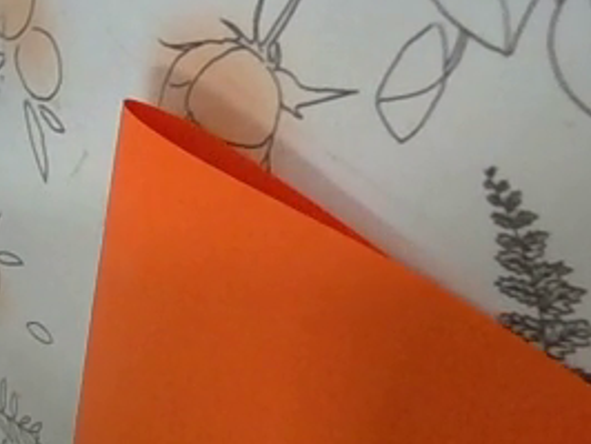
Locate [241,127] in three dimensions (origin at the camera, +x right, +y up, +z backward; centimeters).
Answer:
(-0.5, 0.9, -9.0)

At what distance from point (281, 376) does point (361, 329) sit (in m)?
0.012

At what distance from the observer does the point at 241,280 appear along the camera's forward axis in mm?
90

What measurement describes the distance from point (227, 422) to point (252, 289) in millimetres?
16

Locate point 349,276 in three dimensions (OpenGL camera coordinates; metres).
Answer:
(0.005, -0.005, -0.081)

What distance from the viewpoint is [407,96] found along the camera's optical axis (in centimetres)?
7.5

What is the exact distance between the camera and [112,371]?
108 mm

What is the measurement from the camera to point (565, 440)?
69 mm

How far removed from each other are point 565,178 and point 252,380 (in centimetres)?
4.0

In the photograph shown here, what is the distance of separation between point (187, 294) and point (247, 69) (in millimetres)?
25

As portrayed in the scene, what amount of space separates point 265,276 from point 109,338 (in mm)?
29

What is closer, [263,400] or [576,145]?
[576,145]

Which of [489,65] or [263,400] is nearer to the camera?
[489,65]

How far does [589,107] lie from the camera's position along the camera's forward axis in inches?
2.53

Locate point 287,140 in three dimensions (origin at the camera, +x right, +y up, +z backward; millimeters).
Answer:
(-1, 8, -86)

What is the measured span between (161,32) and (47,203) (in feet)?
0.108

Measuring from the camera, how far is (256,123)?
8.8 cm

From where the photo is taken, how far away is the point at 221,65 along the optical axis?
0.090m

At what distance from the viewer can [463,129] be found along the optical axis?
0.072 meters

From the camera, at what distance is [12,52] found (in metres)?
0.116
